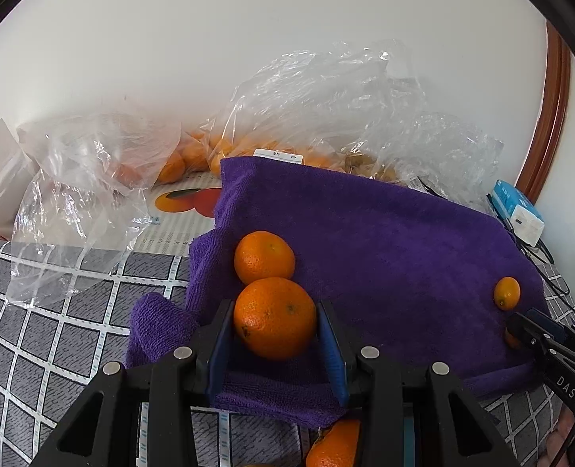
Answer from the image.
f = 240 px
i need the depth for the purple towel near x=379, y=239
about 222mm
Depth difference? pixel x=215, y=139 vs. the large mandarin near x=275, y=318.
about 172mm
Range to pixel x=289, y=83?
about 261mm
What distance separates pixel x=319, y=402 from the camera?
about 84mm
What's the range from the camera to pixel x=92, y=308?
about 124mm
